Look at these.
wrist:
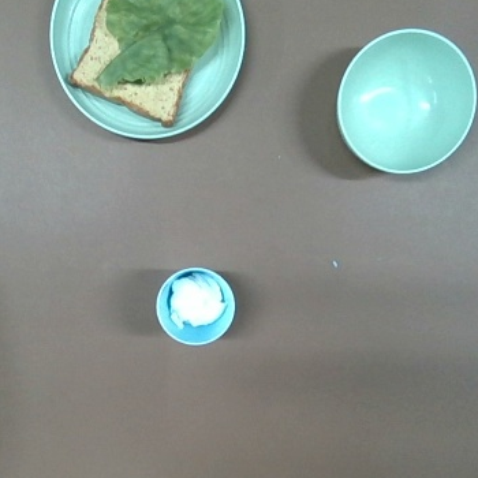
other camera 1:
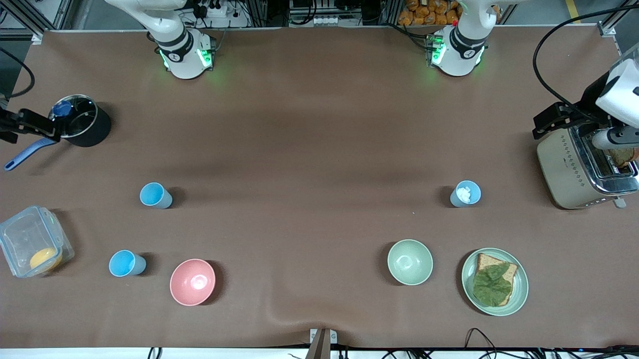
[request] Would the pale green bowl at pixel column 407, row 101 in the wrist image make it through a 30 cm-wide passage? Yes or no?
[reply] yes
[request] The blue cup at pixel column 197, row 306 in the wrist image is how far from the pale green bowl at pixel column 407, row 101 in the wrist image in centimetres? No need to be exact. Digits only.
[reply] 31
